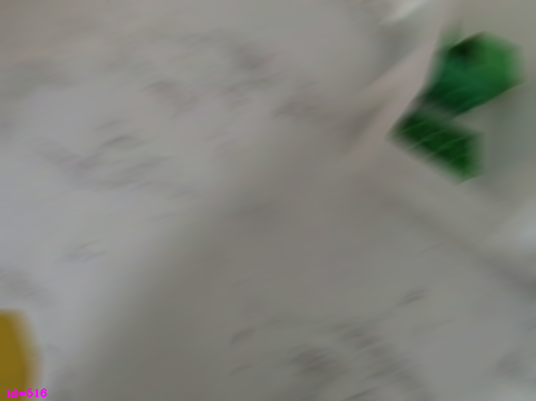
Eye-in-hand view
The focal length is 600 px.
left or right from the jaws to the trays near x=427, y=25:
Right
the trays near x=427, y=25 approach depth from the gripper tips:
11.4 inches
